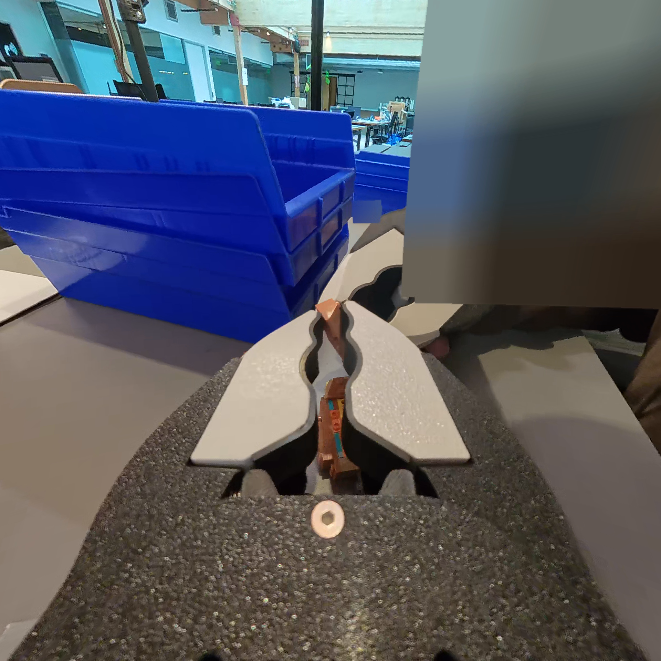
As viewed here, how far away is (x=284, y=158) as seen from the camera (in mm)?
340

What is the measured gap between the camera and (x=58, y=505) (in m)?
0.156

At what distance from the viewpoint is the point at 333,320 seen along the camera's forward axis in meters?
0.132

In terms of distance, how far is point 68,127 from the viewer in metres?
0.178

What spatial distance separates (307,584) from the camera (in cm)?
4.2

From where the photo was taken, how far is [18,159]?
0.207 m

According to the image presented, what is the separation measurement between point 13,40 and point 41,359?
8663 millimetres

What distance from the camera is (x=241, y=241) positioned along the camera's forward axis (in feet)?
0.639

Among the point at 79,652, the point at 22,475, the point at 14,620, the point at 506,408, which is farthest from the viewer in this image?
the point at 506,408

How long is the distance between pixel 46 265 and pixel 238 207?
24.7 centimetres

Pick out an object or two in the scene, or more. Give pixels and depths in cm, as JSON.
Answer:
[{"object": "thin brown studded plate", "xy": [329, 311], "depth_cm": 13.3}, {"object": "grey table", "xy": [89, 357], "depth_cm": 24.3}, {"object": "brown brick assembly", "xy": [332, 429], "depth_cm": 18.2}]

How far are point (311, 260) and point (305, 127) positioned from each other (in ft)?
0.621

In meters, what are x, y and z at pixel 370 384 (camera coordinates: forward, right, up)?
(0.084, 0.012, -0.016)

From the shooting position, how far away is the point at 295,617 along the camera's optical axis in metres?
0.039

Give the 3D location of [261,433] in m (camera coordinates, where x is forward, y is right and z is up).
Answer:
(0.069, -0.017, -0.026)

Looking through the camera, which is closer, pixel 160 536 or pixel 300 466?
pixel 160 536

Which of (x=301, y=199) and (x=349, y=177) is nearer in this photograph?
(x=301, y=199)

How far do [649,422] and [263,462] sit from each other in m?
0.317
